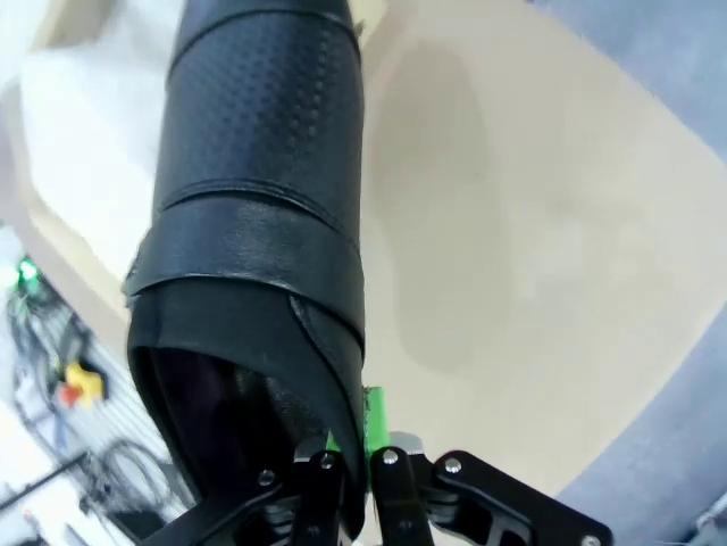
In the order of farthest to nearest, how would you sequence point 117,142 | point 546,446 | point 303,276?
point 546,446, point 117,142, point 303,276

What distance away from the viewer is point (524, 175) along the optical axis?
31.9cm

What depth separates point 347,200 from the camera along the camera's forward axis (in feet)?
0.363

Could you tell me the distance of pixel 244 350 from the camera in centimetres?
8.4

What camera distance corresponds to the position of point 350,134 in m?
0.114

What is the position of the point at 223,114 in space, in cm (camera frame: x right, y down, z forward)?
(-3.6, -4.5, 9.8)

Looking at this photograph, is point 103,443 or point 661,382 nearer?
point 661,382

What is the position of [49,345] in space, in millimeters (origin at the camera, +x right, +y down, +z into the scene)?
(-704, 135, 739)

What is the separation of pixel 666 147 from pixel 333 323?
13.73 inches

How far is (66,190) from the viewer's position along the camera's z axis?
1.234 feet

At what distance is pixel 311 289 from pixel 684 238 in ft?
1.180

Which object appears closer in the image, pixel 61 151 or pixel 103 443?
pixel 61 151

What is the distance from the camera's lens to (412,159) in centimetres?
34.1

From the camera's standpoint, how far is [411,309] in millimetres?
374

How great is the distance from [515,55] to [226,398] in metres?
0.334

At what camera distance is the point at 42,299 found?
2.232ft

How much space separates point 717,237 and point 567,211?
15.9 cm

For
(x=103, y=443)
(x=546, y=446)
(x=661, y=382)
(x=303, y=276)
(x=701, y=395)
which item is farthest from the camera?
(x=701, y=395)

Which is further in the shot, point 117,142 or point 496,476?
point 117,142

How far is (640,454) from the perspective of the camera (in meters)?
1.182

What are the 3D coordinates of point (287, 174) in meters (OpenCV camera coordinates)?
(-0.018, -0.027, 0.097)

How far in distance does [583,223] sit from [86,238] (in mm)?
523

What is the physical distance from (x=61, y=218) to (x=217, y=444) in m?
0.523
